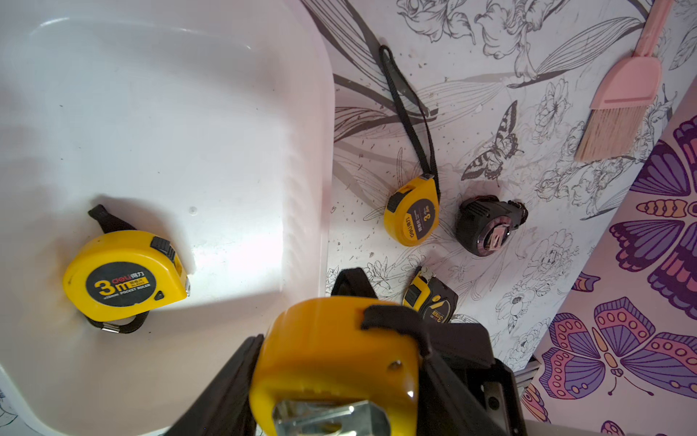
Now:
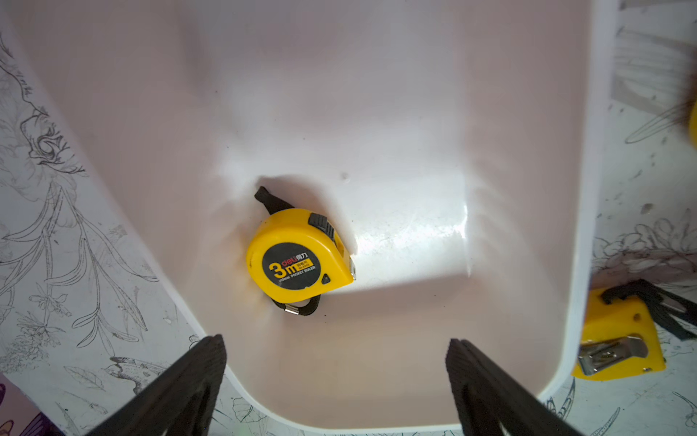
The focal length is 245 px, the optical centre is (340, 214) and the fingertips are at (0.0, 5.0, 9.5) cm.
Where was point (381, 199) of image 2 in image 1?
[223, 232]
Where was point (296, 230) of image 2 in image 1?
[134, 251]
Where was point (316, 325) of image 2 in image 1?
[136, 342]
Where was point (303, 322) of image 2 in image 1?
[121, 340]
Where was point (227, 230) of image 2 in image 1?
[42, 243]
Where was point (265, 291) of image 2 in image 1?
[80, 309]
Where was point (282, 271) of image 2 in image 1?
[110, 288]
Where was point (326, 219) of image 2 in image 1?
[168, 243]
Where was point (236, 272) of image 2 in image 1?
[47, 288]
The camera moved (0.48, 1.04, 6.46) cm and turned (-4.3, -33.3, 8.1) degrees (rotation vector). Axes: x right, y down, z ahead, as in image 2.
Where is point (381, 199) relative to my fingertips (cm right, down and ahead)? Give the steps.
In image 1: (223, 232)
Lens distortion: small, but non-square pixels can throw off triangulation
Estimated depth: about 14.9 cm
Right of the camera = (x - centre x) * depth / focal length = (381 - 340) * 14.9 / 245 = 2.5 cm
Down from the camera = (y - centre y) * depth / focal length = (199 - 214) * 14.9 / 245 = -0.9 cm
From the fingertips = (right, down, depth) - fingertips = (2.5, -0.9, 14.9) - (0.0, 5.0, 9.5) = (2.5, -5.9, 5.4) cm
Between the fingers? no
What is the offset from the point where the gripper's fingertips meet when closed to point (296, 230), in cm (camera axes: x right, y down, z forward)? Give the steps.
In image 1: (134, 251)
Lens distortion: small
Without the rotation = (134, 251) rotated by (4.3, 33.3, -8.1) degrees = (316, 239)
Disparity in x = 316 - 296 = 20 px
Pixels from centre = 316 - 340 = -24 px
Depth = (focal length * move right - pixels from centre * move ahead) / disparity = (245 * 0.48 - (-24) * 6.46) / 20 = (117.6 - (-155.04)) / 20 = 272.64 / 20 = 13.6 cm
Right of the camera = (x - centre x) * depth / focal length = (296 - 340) * 13.6 / 245 = -2.4 cm
Down from the camera = (y - centre y) * depth / focal length = (230 - 214) * 13.6 / 245 = 0.9 cm
From the fingertips = (right, down, depth) - fingertips = (-2.4, 0.9, 13.6) - (0.0, 5.0, 9.5) = (-2.4, -4.1, 4.1) cm
Between the fingers? no
